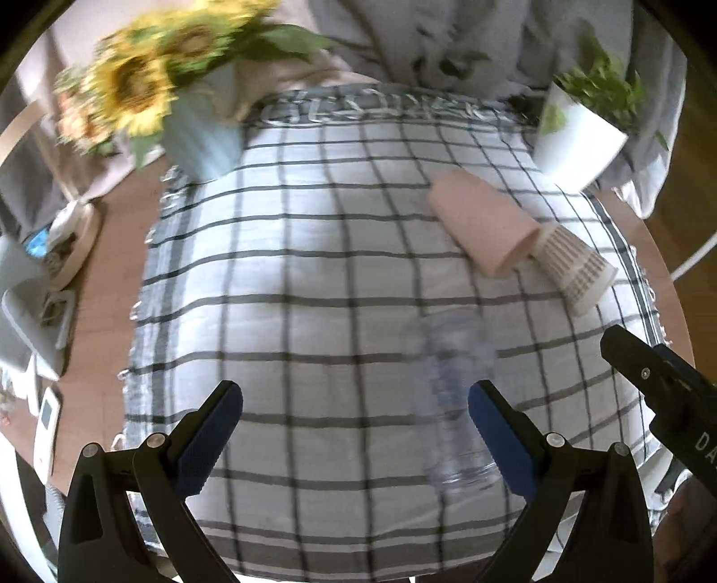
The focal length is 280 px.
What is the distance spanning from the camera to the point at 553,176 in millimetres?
326

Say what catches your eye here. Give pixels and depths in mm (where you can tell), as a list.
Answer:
- checked cloth [313, 278]: 259 mm
- sunflower pot [197, 120]: 229 mm
- white plant pot [578, 134]
- clear plastic cup [450, 395]
- brown table [112, 251]

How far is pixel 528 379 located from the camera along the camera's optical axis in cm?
21.6

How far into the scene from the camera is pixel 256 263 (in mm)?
267

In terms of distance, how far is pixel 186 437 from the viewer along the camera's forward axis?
0.217 feet

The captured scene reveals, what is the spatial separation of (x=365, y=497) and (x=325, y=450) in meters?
0.05

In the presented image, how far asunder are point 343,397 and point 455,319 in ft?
0.40

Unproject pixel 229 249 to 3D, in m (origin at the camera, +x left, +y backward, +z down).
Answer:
(0.138, -0.276, -0.061)

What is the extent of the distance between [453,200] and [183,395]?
1.049 ft

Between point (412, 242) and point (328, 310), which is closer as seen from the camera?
point (328, 310)

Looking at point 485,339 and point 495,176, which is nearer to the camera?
point 485,339

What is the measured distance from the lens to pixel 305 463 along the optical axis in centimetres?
19.3

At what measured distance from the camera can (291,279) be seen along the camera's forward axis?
258 millimetres

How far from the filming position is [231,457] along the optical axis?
0.633 feet

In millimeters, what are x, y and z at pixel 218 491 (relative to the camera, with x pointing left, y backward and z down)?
(121, -178, 164)

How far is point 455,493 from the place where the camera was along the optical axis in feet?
0.59

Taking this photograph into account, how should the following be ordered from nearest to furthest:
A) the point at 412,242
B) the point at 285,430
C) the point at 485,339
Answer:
the point at 285,430 < the point at 485,339 < the point at 412,242

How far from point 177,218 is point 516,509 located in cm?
50.8
